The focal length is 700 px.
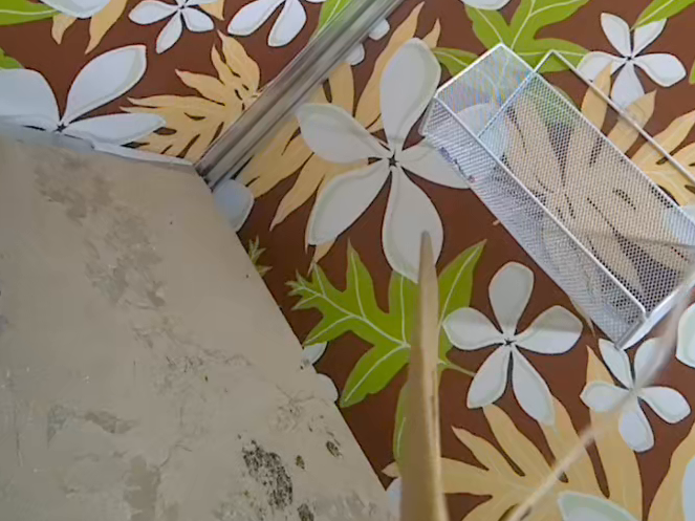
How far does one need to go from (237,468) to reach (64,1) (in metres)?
0.368

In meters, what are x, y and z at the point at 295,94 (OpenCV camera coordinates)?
(-0.059, -0.185, 0.818)

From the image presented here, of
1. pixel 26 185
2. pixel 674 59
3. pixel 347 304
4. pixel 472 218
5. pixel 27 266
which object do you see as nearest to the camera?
pixel 27 266

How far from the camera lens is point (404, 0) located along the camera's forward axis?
780mm

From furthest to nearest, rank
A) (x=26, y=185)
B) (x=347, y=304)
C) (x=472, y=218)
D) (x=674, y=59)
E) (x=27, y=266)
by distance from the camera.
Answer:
(x=347, y=304) → (x=472, y=218) → (x=674, y=59) → (x=26, y=185) → (x=27, y=266)

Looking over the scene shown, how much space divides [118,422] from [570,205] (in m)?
0.438

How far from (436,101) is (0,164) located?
353mm

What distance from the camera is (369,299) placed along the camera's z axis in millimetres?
789

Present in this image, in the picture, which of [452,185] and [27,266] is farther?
[452,185]

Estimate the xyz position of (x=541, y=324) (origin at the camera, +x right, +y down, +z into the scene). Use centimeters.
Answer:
(19.4, 5.5, 69.6)

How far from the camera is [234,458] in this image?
567 mm

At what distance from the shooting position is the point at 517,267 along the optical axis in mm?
708

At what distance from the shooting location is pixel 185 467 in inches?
20.63

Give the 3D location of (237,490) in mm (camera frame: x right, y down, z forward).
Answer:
(-75, 150, 549)

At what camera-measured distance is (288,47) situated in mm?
787

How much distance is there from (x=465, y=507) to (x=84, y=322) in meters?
0.410

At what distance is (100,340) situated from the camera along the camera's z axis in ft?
1.742

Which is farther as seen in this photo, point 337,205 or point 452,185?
point 337,205

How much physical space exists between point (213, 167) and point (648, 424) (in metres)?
0.539

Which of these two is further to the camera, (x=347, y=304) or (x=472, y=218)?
(x=347, y=304)

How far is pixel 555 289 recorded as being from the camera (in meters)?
0.689

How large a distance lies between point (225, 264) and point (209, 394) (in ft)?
0.535

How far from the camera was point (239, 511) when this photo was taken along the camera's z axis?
1.767ft
